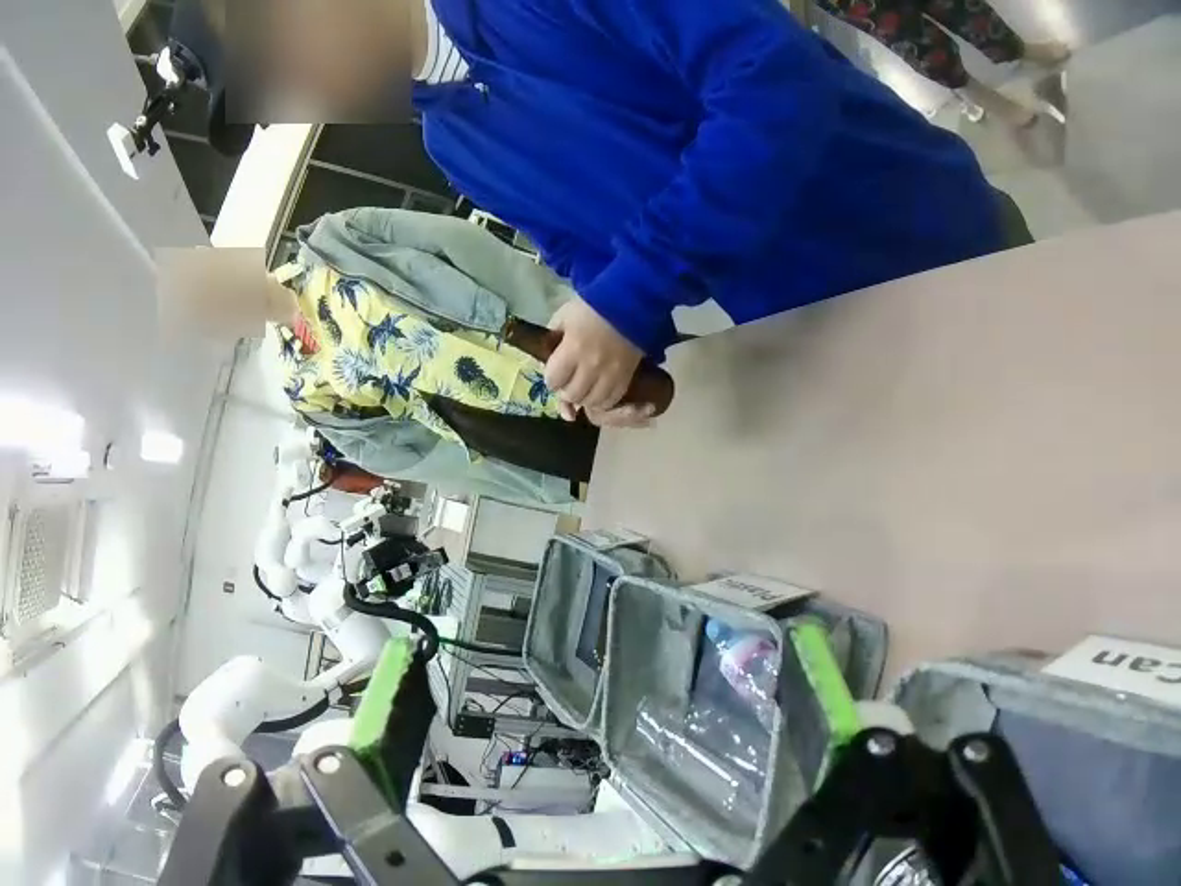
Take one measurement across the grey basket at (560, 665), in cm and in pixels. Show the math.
Real size ≈ 25.8 cm
Edge pixels: (547, 703), (618, 537)
Size in pixels = √((618 - 547)² + (703 - 537)²) = 181 px
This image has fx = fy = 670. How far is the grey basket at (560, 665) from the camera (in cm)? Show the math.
Distance from the camera = focal length · real size / size in pixels = 670 · 25.8 / 181 = 95.5 cm
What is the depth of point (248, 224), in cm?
498.6
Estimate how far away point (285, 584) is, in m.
2.19
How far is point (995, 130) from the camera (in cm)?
134.6
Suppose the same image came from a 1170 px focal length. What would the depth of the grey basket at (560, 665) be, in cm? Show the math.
Distance from the camera = focal length · real size / size in pixels = 1170 · 25.8 / 181 = 166.8 cm
